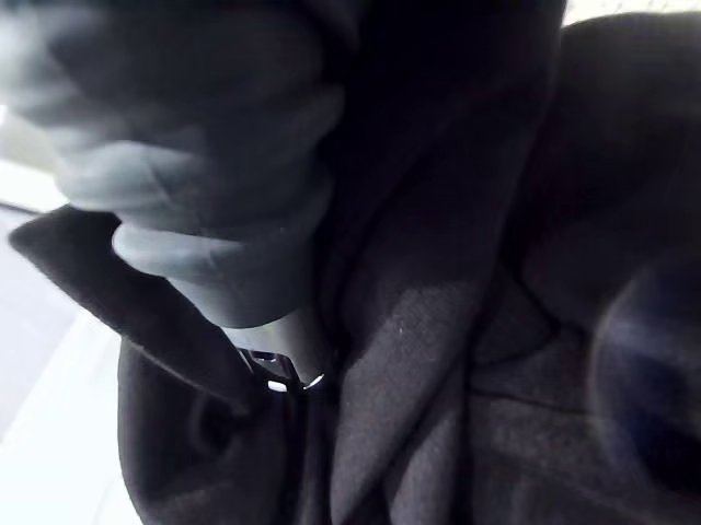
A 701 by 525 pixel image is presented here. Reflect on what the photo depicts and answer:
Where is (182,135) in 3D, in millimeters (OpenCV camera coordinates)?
(-39, -34, 82)

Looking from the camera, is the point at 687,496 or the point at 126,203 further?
the point at 687,496

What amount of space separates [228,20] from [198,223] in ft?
0.125

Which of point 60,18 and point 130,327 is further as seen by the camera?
point 130,327

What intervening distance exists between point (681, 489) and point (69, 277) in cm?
16.5

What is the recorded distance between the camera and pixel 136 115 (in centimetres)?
7.7

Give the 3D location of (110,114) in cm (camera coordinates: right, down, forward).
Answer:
(-4.3, -3.0, 6.1)

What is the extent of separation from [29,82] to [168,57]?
3.0 centimetres

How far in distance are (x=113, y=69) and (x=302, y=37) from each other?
0.038m

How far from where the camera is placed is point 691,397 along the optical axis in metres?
0.085

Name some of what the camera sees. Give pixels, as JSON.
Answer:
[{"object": "black clothes", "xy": [438, 328]}]

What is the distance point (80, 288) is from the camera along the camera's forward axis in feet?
0.227

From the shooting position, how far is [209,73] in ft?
0.249

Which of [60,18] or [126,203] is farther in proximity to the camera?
[126,203]

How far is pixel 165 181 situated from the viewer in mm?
80

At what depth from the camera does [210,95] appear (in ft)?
0.260

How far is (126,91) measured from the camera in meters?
0.066

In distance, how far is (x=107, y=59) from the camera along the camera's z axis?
64 millimetres
